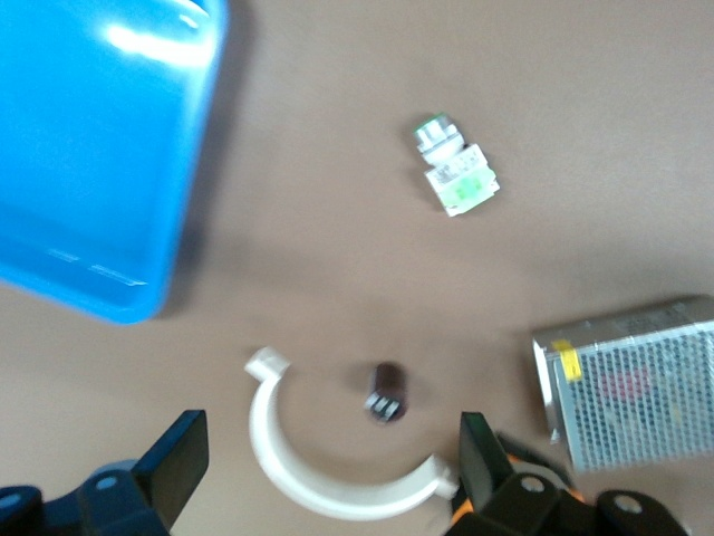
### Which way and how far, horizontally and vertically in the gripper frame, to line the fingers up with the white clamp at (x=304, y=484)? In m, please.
left 0.04, down 0.14

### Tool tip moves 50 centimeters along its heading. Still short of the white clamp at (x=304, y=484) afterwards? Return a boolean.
false

